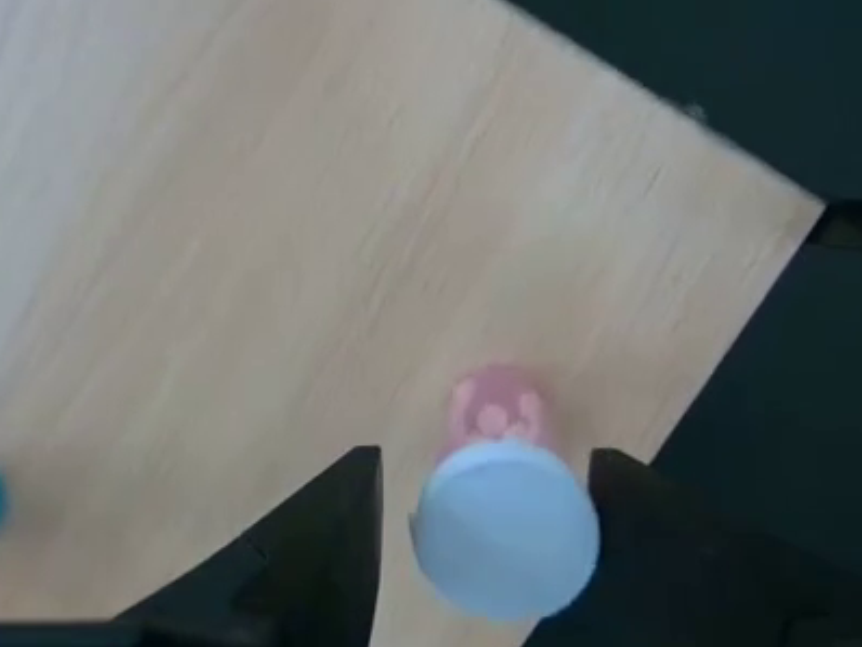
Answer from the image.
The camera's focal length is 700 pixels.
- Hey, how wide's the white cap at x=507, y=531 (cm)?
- 2.6cm
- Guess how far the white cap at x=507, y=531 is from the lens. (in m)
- 0.092m
